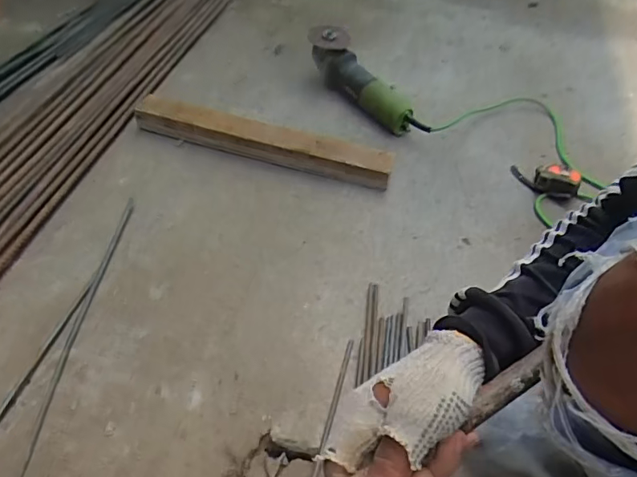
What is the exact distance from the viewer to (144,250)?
726 millimetres

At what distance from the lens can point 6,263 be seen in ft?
2.298

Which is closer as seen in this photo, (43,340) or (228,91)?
(43,340)

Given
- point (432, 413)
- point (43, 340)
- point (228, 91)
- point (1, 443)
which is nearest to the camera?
point (432, 413)

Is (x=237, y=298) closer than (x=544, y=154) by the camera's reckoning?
Yes

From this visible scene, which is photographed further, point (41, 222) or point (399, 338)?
point (41, 222)

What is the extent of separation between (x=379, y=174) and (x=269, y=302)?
0.284 metres

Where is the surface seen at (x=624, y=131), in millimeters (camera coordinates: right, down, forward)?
(627, -219, 987)

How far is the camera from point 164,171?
825 mm

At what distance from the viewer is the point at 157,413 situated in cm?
58.6

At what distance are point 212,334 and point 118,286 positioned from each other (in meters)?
0.154

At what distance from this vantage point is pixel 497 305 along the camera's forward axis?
1.212 feet

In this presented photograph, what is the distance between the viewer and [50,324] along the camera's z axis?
0.654 m

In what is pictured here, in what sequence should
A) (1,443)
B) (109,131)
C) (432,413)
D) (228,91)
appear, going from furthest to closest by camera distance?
(228,91) > (109,131) > (1,443) > (432,413)

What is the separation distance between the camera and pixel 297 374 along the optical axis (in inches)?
24.58

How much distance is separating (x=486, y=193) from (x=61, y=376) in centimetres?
70.1

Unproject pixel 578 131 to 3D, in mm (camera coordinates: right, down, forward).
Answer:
(517, -214, 961)

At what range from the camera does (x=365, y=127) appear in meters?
0.857

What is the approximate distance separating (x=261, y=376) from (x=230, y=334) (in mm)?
72

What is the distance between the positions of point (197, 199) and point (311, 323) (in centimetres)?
28.7

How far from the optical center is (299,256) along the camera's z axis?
731 millimetres

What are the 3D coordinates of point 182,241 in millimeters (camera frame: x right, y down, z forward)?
(-209, 5, 741)

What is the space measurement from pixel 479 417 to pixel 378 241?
443 millimetres
